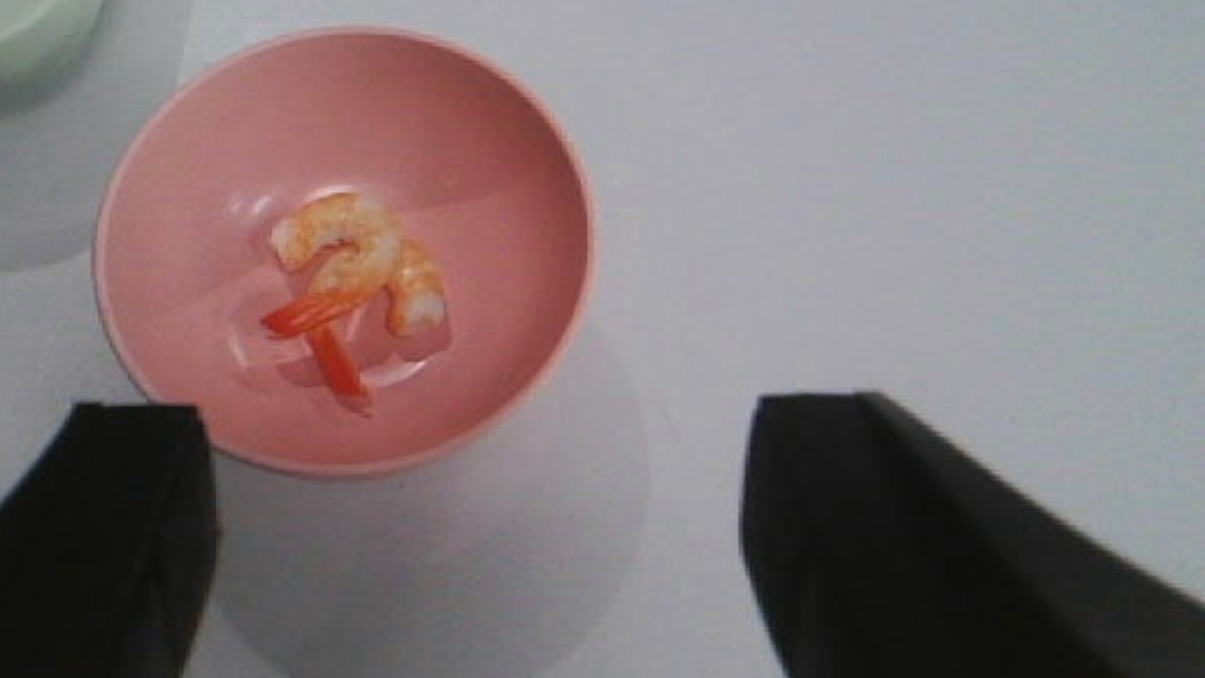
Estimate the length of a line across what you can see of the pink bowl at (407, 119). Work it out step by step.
Actual size ~ 13.1 cm
Edges: (96, 251), (590, 251)
Size in pixels = 590 - 96 = 494 px
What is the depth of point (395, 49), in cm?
34.5
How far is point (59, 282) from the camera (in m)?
0.366
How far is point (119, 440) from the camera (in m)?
0.104
